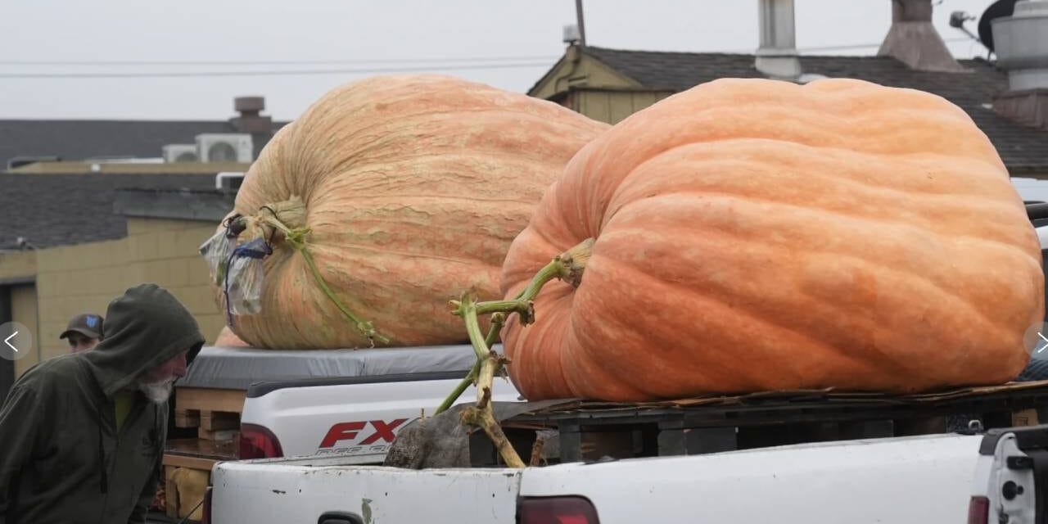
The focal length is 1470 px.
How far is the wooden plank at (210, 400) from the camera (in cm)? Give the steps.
Endpoints: (176, 398), (244, 402)
Actual size ~ 27.7 cm
Size in pixels = sqrt((244 - 176)**2 + (402 - 398)**2) = 68 px
Depth = focal length * actual size / size in pixels = 1470 * 27.7 / 68 = 598.8 cm
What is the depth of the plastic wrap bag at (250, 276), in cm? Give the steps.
Endpoints: (252, 239), (237, 315)
Actual size ~ 33.1 cm
Size in pixels = sqrt((252 - 237)**2 + (315 - 239)**2) = 77 px
Depth = focal length * actual size / size in pixels = 1470 * 33.1 / 77 = 631.9 cm
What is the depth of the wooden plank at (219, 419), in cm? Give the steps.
Endpoints: (199, 420), (239, 422)
Actual size ~ 16.5 cm
Size in pixels = sqrt((239 - 199)**2 + (422 - 420)**2) = 40 px
Depth = focal length * actual size / size in pixels = 1470 * 16.5 / 40 = 606.4 cm
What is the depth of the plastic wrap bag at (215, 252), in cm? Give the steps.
Endpoints: (223, 227), (218, 284)
Actual size ~ 25.2 cm
Size in pixels = sqrt((223 - 218)**2 + (284 - 227)**2) = 57 px
Depth = focal length * actual size / size in pixels = 1470 * 25.2 / 57 = 649.9 cm
